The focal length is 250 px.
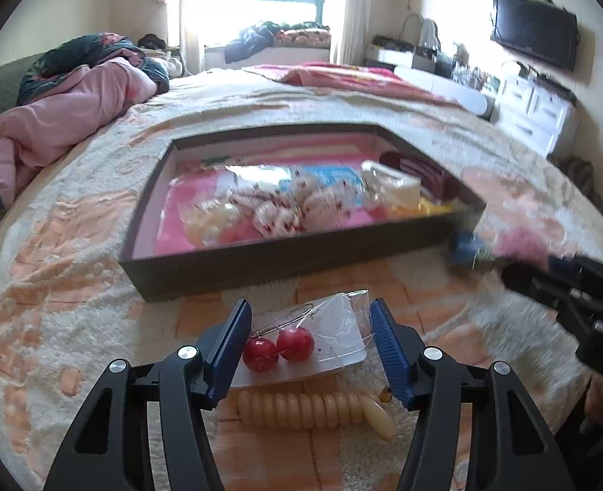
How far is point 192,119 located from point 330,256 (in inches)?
18.31

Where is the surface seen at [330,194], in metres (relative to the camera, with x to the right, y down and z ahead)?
(0.020, -0.035, 0.171)

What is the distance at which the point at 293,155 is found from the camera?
314mm

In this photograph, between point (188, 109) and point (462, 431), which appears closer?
point (462, 431)

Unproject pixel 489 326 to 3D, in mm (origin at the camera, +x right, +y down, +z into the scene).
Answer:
(129, 56, 130)

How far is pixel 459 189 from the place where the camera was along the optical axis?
219 millimetres

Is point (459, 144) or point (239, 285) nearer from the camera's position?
point (239, 285)

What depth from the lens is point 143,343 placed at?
0.124 m

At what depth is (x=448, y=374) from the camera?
6.1 cm

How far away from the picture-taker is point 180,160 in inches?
11.54

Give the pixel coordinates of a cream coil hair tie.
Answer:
(309,408)

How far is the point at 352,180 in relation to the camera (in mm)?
267

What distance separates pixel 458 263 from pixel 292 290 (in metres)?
0.126

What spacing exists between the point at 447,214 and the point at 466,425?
152mm

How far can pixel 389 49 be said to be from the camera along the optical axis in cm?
204.0

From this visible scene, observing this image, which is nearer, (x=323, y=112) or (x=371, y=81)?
(x=323, y=112)

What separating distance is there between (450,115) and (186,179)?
799mm

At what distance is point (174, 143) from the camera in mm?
278
